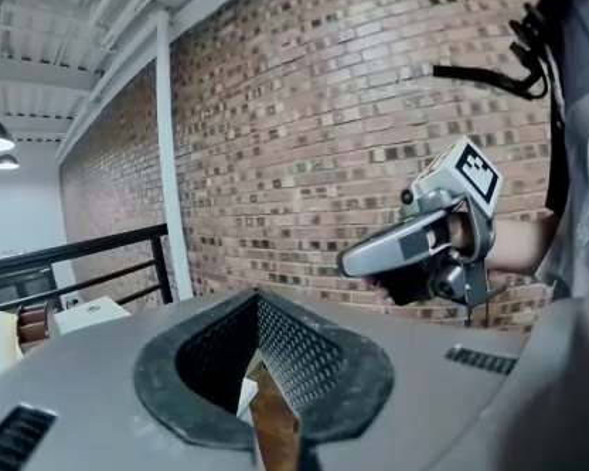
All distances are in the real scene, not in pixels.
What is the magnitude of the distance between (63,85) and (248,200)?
9.268 feet

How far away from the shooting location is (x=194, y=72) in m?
1.01

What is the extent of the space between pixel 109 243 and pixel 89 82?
2.49 m

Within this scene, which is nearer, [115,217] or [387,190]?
[387,190]

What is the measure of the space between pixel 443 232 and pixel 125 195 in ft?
7.69

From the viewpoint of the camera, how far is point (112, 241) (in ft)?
3.16

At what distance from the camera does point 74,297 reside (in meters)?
3.62

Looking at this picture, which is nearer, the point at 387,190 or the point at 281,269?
the point at 387,190

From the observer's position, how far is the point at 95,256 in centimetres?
246.8

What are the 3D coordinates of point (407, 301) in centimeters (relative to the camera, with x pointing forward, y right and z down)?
(24.4, 12.9, 7.9)

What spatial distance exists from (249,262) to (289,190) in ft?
1.57

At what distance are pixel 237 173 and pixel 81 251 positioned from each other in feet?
3.18

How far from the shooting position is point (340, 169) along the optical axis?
0.88m

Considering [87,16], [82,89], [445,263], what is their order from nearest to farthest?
1. [445,263]
2. [87,16]
3. [82,89]

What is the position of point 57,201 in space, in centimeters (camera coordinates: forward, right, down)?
(315.5, -555.1, -48.0)

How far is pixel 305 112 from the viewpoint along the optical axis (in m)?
0.86

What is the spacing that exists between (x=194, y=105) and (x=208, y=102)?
0.440 feet

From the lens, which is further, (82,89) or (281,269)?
(82,89)

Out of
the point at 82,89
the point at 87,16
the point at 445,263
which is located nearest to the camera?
the point at 445,263

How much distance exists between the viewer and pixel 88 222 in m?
2.35

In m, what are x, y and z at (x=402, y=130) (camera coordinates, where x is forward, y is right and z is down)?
(0.744, 0.437, -0.383)

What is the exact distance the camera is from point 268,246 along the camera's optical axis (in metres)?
1.12

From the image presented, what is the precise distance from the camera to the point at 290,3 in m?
0.69
